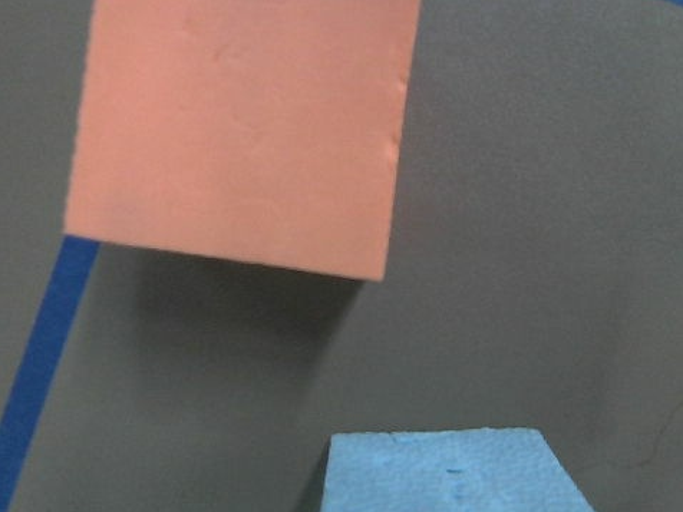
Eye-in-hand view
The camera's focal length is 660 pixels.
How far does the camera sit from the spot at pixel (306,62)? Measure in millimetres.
127 millimeters

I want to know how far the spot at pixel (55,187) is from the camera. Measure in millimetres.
189 millimeters

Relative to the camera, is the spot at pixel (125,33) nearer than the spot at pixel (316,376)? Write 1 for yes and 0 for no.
1

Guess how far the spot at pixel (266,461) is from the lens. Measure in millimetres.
194 millimeters

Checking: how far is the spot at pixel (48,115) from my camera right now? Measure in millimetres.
187 millimeters

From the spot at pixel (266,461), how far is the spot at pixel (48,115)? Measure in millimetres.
114 millimeters

